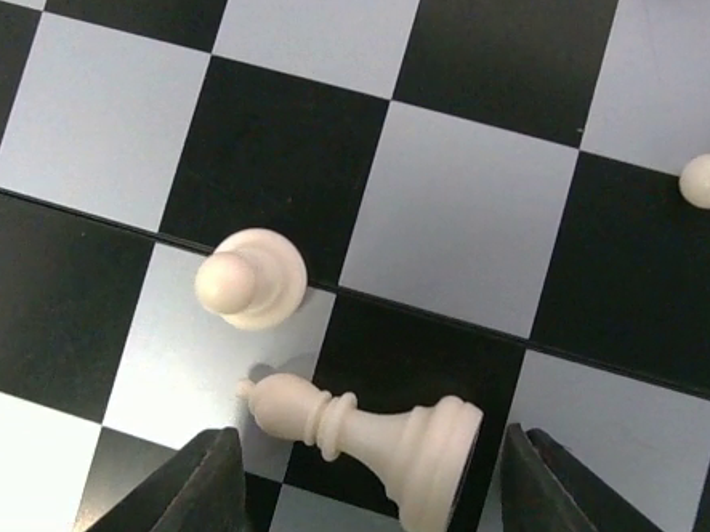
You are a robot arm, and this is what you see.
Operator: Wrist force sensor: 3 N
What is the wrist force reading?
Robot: 3 N
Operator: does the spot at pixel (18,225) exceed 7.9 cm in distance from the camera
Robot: yep
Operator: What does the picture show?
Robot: A close view of white chess pieces on a checkered board, with dark gripper fingers at the bottom edge.
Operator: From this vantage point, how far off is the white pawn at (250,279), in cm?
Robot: The white pawn at (250,279) sits about 8.1 cm away.
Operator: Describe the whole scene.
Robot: A board with black and light grey squares fills the view, with a white pawn standing on it and a taller white chess piece lying on its side. Part of another white, rounded object shows at the right edge. Two dark gripper fingers reach in from the bottom, on either side of the fallen piece.
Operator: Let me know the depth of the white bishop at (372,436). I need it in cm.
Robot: Around 9.4 cm.
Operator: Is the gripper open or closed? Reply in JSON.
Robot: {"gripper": "open"}
